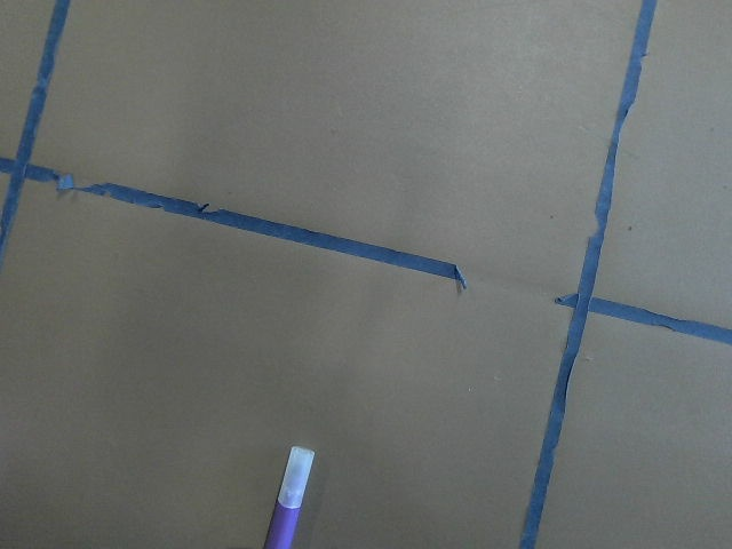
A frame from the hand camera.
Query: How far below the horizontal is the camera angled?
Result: 88 deg
